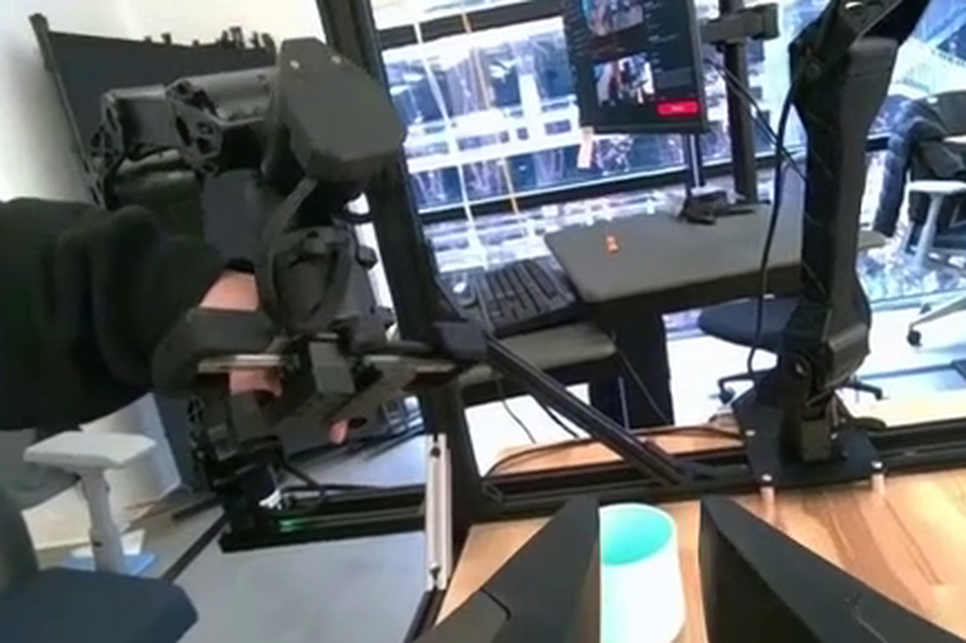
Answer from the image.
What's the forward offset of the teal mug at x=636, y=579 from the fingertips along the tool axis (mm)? About 341mm along the axis.
